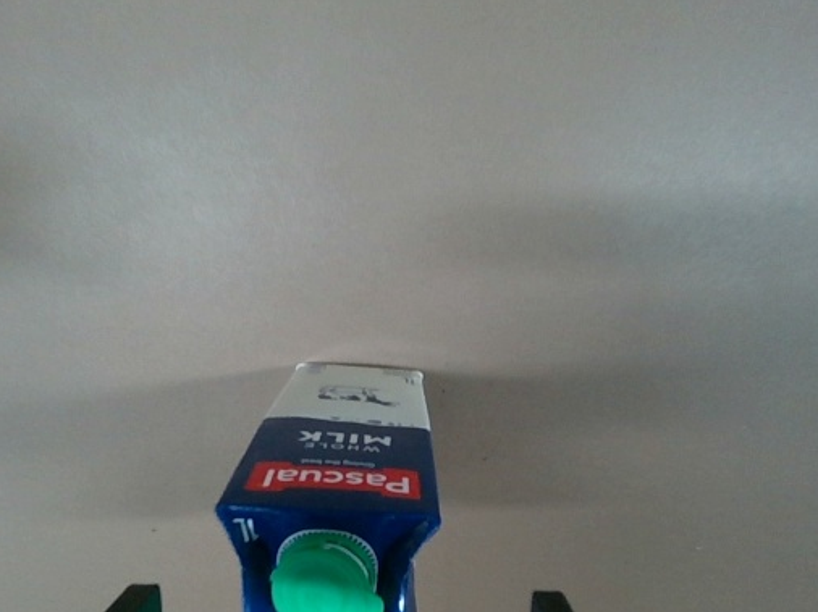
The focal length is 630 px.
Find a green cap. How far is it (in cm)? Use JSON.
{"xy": [325, 575], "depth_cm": 18.0}
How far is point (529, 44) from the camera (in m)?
0.328
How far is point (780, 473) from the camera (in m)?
0.392
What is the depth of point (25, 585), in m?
0.414
